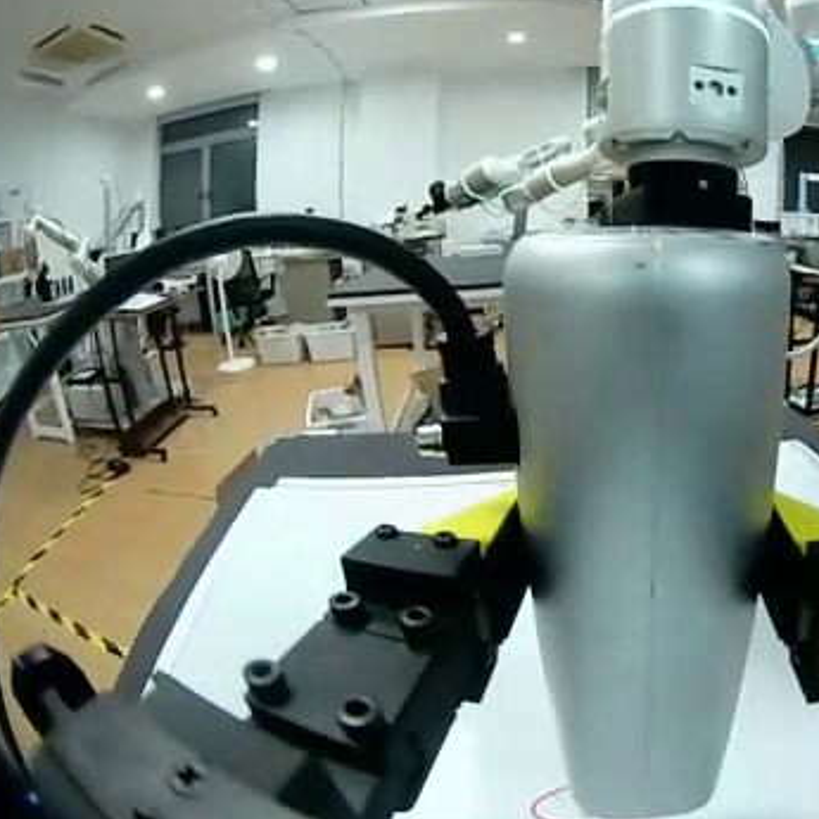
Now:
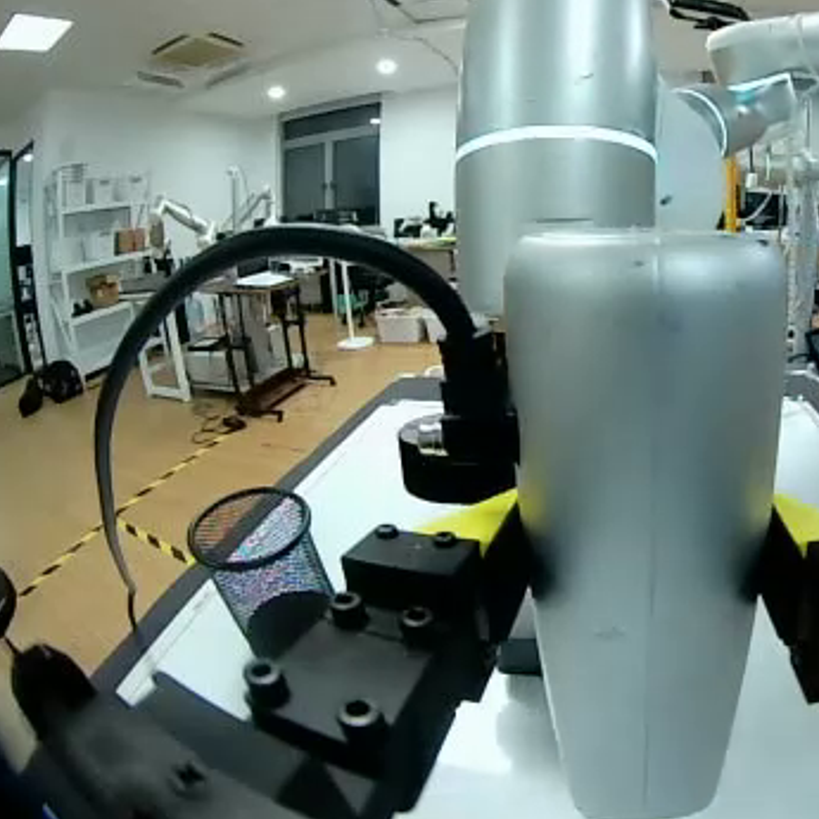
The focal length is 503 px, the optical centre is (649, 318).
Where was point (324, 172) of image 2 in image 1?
[201, 180]
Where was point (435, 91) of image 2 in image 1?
[316, 89]
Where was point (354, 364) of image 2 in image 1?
[237, 390]
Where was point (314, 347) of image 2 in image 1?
[194, 373]
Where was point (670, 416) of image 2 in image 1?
moved
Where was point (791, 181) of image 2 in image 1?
hidden
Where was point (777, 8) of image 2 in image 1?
out of view
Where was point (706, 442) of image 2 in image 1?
moved
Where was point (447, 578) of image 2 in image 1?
on the gripper
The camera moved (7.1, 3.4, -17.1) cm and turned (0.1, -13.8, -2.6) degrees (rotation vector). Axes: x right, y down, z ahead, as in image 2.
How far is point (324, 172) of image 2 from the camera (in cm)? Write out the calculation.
In image 1: (201, 180)
Lens distortion: too large to triangulate
Depth ≈ 497.3 cm
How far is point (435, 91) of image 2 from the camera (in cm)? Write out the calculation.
In image 1: (316, 89)
Lens distortion: too large to triangulate
Depth ≈ 480.4 cm
